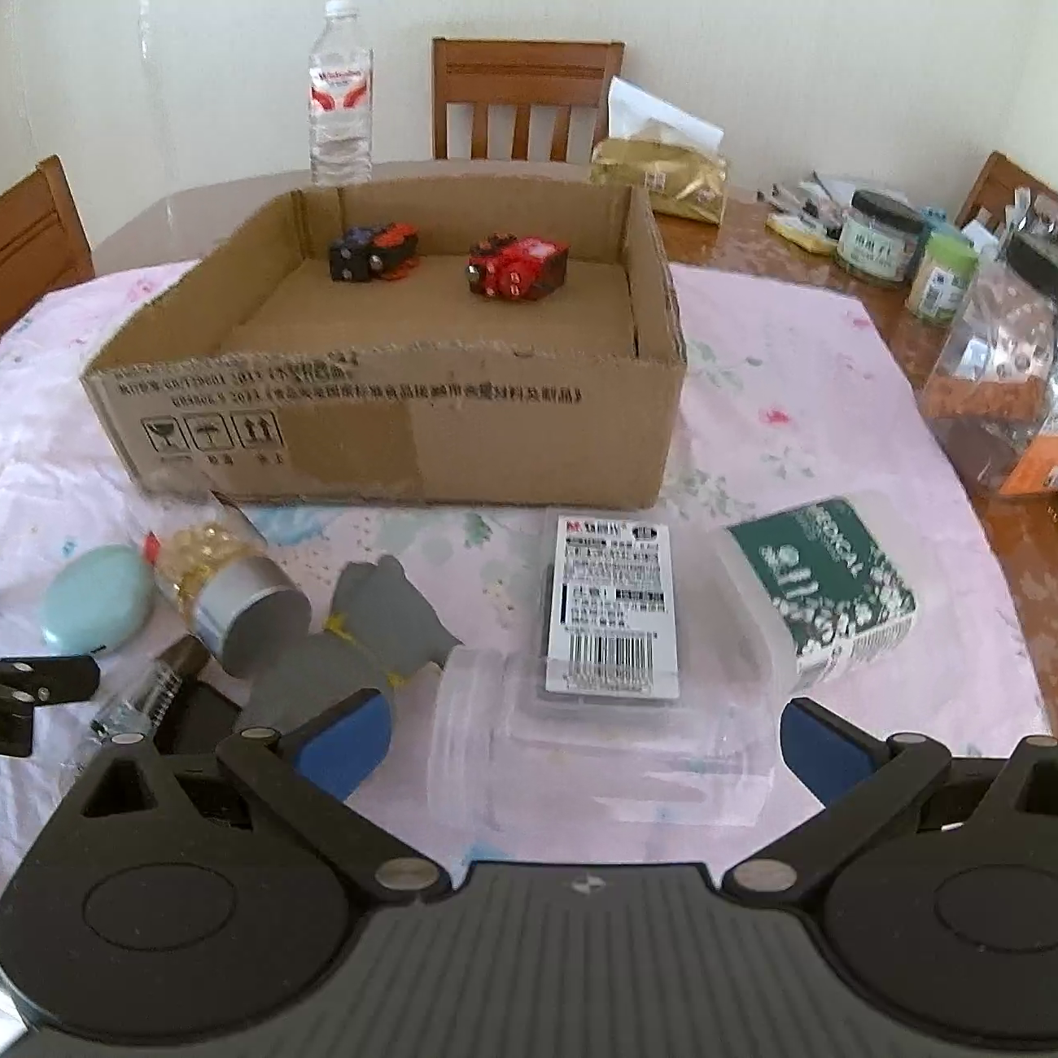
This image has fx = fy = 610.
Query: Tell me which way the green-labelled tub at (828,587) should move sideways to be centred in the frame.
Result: left
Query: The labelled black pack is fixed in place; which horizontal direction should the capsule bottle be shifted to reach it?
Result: right
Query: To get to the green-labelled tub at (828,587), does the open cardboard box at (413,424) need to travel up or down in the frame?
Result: down
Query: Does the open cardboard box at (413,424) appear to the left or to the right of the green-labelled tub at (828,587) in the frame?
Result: left
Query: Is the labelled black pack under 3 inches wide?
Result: yes
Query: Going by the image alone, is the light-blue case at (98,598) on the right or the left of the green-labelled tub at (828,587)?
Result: left
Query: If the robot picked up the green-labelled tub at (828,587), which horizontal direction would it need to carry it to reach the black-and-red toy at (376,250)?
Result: left
